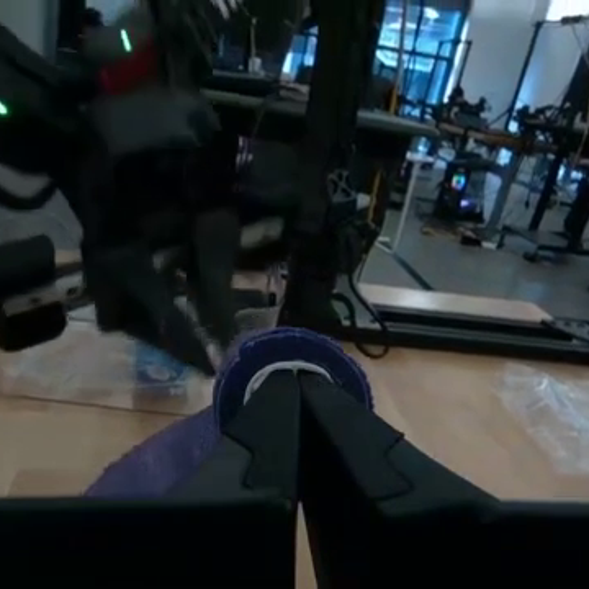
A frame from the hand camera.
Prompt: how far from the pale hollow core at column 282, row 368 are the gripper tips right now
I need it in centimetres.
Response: 0.8

